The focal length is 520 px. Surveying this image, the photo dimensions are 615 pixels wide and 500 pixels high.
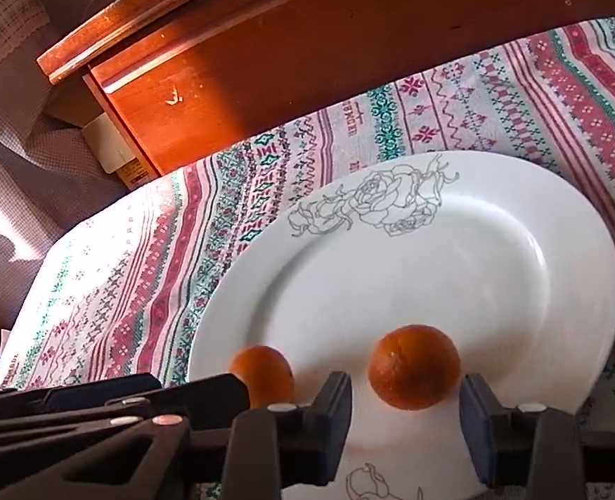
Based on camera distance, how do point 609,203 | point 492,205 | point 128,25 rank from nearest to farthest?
point 609,203, point 492,205, point 128,25

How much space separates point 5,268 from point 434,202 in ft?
1.957

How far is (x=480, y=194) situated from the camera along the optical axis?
255mm

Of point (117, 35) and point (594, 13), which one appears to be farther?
point (117, 35)

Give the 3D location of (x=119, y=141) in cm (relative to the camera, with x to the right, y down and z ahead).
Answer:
(-23.2, -13.0, 60.0)

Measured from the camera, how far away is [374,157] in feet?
1.117

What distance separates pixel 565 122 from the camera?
0.903 ft

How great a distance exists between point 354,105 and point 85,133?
393 mm

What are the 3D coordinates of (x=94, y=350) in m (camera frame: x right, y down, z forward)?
(-0.147, 0.066, 0.332)

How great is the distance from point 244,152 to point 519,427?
1.138ft

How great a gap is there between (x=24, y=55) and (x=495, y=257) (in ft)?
2.110

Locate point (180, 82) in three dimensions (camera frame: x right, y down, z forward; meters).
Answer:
(-0.108, -0.136, 0.409)

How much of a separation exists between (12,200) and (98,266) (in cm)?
24.8

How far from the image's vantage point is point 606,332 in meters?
0.162

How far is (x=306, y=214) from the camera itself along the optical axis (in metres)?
0.306

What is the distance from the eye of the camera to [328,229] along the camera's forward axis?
0.294 metres

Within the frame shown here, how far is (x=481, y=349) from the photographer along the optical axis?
0.198m

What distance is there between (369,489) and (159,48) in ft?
1.173

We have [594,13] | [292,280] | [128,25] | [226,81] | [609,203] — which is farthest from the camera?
[226,81]

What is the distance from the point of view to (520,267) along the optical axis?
21.6cm

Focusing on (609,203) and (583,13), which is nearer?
(609,203)

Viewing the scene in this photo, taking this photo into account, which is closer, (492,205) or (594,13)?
(492,205)

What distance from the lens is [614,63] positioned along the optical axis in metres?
0.290
